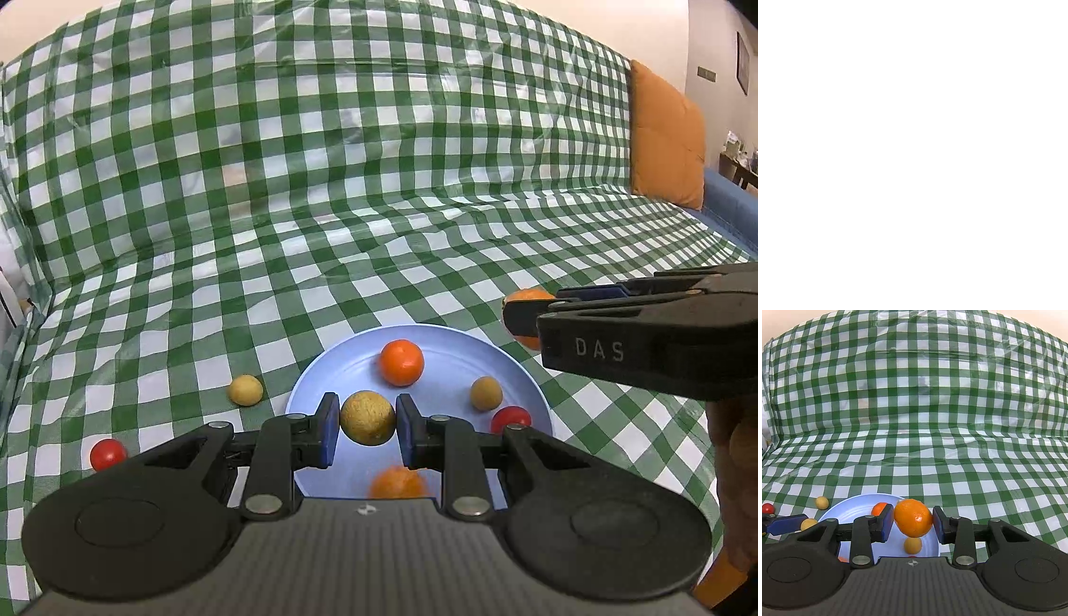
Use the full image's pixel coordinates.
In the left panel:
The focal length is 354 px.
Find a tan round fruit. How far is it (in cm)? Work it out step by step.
Pixel: (367, 417)
Endpoints: (368, 390), (368, 445)
Apparent span = 445 - 390 = 55 px
True span ≈ 2.3 cm
Distance from the camera = focal length * true span / apparent span = 354 * 2.3 / 55 = 14.8 cm
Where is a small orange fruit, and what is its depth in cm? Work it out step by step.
Pixel: (401, 360)
Endpoints: (375, 363), (424, 363)
Apparent span = 424 - 375 = 49 px
True span ≈ 3.9 cm
Distance from the camera = focal length * true span / apparent span = 354 * 3.9 / 49 = 28.2 cm
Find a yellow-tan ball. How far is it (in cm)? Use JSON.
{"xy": [245, 389], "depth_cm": 27.1}
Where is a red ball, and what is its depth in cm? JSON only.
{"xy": [107, 453], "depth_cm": 19.9}
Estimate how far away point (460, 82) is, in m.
0.50
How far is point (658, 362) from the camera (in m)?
0.07
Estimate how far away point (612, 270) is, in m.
0.44
